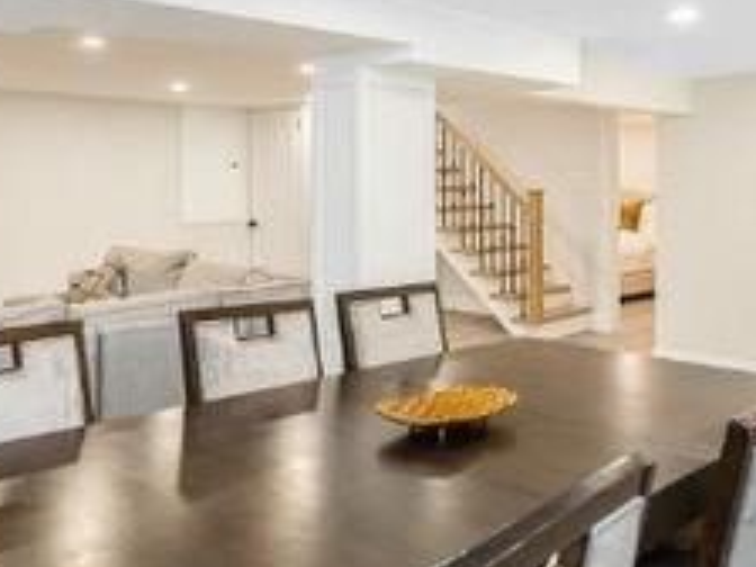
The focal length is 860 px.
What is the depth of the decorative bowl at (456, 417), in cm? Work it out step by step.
Endpoints: (381, 417), (518, 397)
Physical span ≈ 31.2 cm
Apparent span = sqrt((518 - 381)^2 + (417 - 397)^2) = 138 px
Distance from the camera = focal length * physical span / apparent span = 860 * 31.2 / 138 = 194.4 cm
